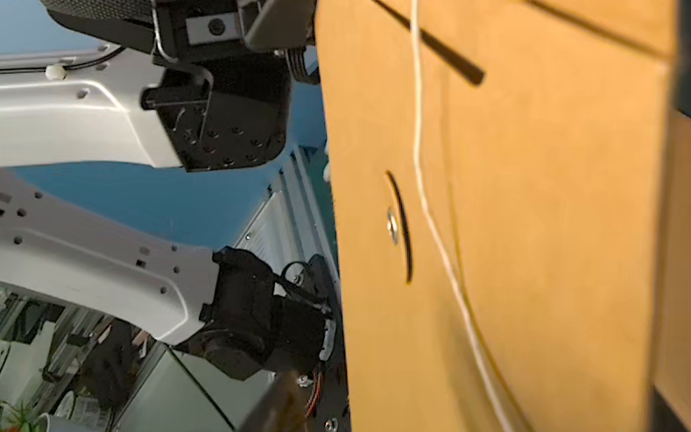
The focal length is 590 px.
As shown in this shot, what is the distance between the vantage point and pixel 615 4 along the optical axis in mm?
50

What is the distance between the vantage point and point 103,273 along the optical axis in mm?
501

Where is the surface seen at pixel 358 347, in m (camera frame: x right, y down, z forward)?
(0.006, 0.037, 0.201)

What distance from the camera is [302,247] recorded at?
0.782m

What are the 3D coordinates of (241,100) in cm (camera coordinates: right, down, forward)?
(-5.4, -6.1, 32.9)

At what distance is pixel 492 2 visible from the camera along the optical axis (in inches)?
2.72

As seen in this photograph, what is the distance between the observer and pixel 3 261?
0.471m

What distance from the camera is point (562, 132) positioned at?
64mm

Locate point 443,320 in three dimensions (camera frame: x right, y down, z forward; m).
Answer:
(0.020, 0.018, 0.120)

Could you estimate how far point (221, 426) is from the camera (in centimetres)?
78.8

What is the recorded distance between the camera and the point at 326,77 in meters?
0.191

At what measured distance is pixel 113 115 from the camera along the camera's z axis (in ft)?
1.138
